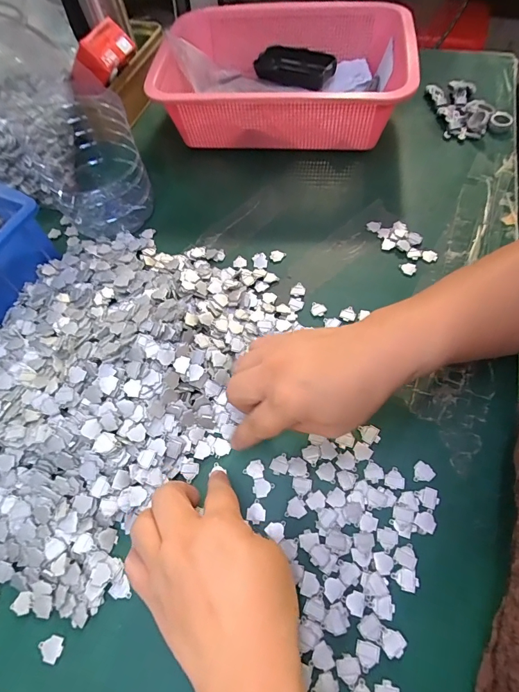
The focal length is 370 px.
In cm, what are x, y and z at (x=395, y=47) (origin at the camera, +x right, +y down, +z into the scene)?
(16.4, -35.9, 46.0)

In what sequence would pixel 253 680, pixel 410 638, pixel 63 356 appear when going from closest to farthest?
pixel 253 680, pixel 410 638, pixel 63 356

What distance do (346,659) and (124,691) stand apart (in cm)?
14.5

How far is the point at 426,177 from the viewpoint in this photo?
0.445m

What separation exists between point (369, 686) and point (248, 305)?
0.286 meters

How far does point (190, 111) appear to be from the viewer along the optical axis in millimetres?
432

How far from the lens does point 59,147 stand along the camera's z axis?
445 mm

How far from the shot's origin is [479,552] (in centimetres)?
24.9

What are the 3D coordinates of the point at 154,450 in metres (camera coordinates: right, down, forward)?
(-0.081, 0.081, 0.285)

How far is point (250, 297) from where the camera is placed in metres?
0.356

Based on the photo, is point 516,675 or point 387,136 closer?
point 516,675

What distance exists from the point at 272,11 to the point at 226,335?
465 millimetres

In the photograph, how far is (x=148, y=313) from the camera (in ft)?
1.035

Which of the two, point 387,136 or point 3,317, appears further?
point 387,136

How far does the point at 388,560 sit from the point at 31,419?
0.910ft

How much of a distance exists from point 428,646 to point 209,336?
0.263 metres

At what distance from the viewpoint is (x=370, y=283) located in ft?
1.230

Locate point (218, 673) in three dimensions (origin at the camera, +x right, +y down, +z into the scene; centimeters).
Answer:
(-1.9, 15.4, 17.2)

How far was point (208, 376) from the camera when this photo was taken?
12.14 inches

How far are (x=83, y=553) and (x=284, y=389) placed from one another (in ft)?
0.608

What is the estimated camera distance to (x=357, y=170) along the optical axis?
45.5 cm

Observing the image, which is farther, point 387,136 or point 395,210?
point 387,136

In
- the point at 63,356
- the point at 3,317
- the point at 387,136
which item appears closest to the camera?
the point at 63,356
